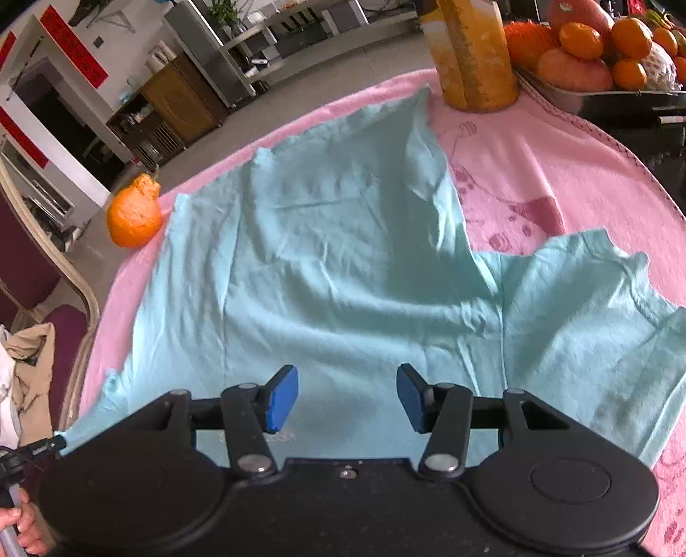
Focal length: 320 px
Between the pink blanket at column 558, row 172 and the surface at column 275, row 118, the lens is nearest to the pink blanket at column 558, row 172.
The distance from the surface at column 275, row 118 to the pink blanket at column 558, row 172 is 1642 mm.
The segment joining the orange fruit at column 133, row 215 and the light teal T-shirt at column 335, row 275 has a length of 357 mm.
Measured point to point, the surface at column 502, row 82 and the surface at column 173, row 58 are 2215 mm apart.
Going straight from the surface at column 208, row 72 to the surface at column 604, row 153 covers 2264 mm.
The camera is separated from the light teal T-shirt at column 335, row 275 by 235 mm.
